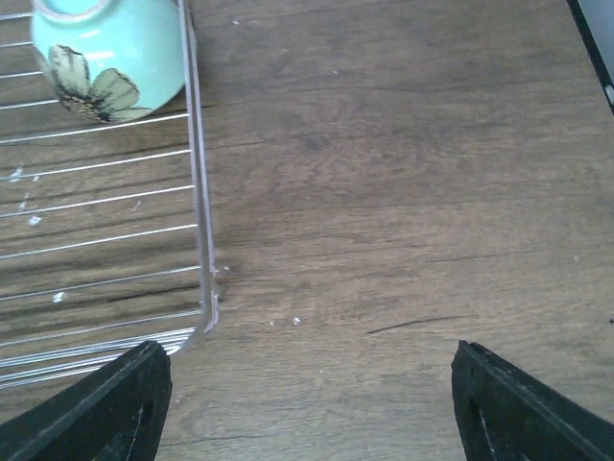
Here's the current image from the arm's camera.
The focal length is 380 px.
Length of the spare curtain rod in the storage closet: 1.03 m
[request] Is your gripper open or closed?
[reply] My gripper is open.
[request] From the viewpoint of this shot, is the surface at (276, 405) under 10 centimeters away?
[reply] no
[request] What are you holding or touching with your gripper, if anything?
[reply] Nothing that I can see
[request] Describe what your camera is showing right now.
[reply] A wire rack with a turquoise, flower-decorated piece of crockery on it sits on a dark wood-grain surface, with two black gripper fingers at the bottom of the view.
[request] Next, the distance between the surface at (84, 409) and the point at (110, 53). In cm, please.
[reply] 25.4 centimeters
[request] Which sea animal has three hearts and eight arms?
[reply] An octopus
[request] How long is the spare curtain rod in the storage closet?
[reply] The spare curtain rod is 1.03 m long.
